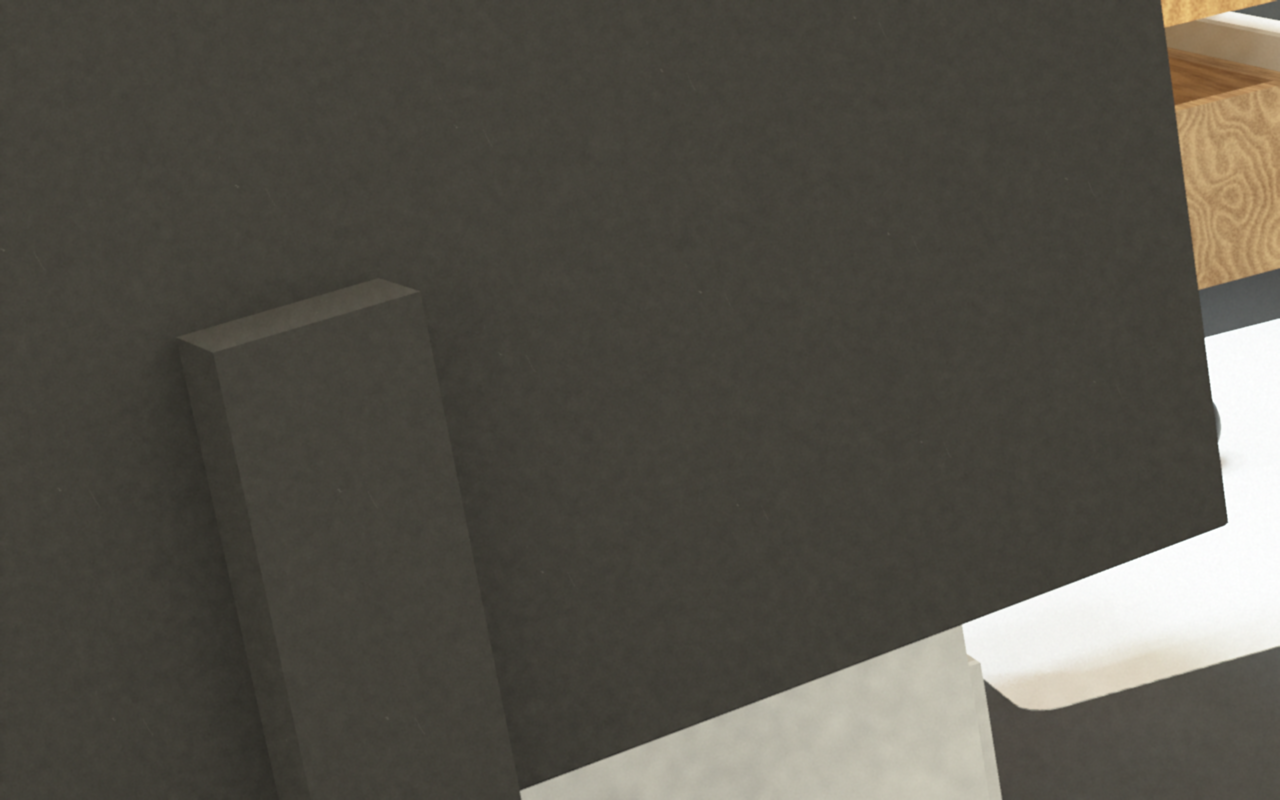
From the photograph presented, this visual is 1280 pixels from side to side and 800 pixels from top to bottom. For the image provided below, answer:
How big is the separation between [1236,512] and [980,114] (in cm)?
51.4

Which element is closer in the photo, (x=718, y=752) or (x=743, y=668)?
(x=743, y=668)

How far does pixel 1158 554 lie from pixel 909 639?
0.445 metres

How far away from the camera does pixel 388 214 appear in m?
0.797

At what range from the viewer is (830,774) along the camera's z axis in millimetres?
983

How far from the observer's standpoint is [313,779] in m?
0.783

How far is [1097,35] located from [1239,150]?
13.4 cm

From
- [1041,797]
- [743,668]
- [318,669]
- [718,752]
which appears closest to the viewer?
[318,669]

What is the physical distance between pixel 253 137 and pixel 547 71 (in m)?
0.082

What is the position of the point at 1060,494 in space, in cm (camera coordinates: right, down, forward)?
(12.1, 2.7, 91.2)

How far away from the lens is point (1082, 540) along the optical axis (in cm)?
91.8

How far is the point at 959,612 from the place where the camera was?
90.1 centimetres

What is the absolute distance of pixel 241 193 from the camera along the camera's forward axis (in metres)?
0.777

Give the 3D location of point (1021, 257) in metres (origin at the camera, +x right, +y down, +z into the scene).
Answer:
(0.107, -0.040, 0.891)

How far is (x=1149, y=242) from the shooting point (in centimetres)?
91.2

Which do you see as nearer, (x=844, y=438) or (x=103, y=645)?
(x=103, y=645)

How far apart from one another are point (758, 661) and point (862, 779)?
0.427 ft

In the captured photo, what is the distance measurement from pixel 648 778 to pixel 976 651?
31.3 centimetres

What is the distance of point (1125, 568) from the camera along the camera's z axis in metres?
1.308

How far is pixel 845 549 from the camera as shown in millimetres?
879

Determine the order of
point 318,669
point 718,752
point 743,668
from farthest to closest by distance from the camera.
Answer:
point 718,752, point 743,668, point 318,669

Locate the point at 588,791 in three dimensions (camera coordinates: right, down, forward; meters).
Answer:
(-0.016, 0.118, 0.958)

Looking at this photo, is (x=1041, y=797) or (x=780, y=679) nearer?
(x=780, y=679)
